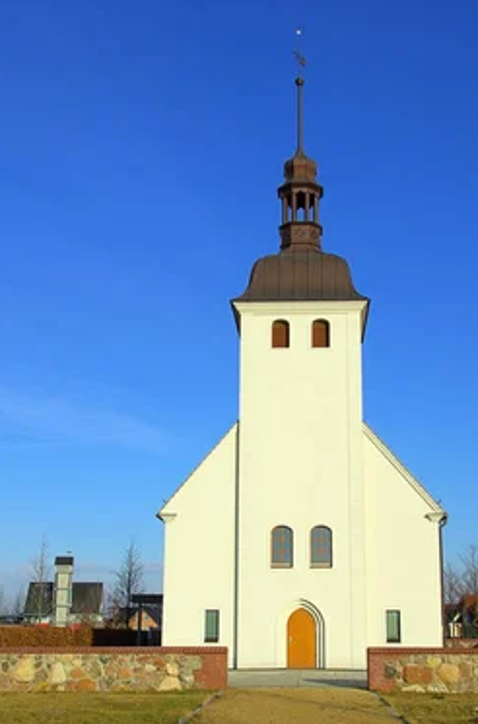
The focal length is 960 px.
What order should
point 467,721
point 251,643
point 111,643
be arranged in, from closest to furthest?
point 467,721 → point 251,643 → point 111,643

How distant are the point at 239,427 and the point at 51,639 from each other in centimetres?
1116

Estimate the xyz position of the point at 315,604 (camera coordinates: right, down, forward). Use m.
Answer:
(2.59, 8.19, 31.86)

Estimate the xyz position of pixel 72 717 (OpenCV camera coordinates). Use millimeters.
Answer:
(-2966, 6339, 16881)

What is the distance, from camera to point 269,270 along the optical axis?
35.8 metres

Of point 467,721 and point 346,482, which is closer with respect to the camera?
point 467,721

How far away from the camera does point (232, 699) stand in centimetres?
1983

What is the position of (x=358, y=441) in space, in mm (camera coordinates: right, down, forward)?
(4185, 2786, 33364)

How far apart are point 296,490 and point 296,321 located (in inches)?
247

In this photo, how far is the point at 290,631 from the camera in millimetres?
31865

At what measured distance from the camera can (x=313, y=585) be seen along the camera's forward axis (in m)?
32.0

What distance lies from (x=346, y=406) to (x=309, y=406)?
4.32 feet

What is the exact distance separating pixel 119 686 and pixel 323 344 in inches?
645

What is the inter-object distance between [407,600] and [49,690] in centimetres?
1432

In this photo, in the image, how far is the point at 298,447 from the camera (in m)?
33.7

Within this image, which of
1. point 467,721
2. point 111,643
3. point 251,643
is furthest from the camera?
point 111,643

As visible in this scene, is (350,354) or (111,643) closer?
(350,354)

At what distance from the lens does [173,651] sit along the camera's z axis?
73.2ft

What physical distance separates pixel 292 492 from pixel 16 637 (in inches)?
494

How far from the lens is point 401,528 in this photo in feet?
108

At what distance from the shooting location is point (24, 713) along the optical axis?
17.8 m

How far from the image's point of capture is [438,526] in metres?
32.9
